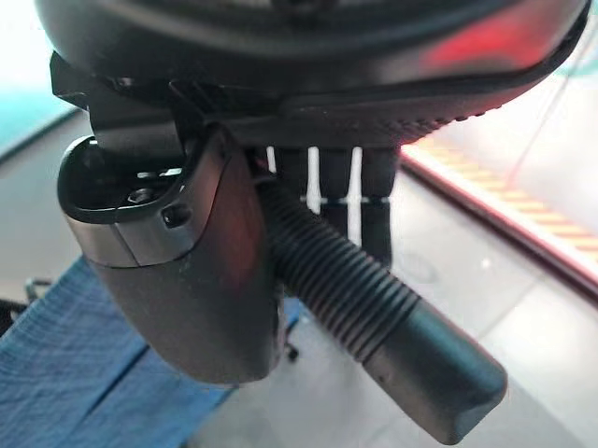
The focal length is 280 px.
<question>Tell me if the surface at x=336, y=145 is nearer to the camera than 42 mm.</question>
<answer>no</answer>
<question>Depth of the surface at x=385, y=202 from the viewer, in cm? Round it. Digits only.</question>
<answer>13</answer>
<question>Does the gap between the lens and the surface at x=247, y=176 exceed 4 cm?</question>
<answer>yes</answer>
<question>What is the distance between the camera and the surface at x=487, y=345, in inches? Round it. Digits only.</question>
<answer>29</answer>
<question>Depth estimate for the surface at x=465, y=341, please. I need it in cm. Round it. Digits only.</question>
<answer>7</answer>
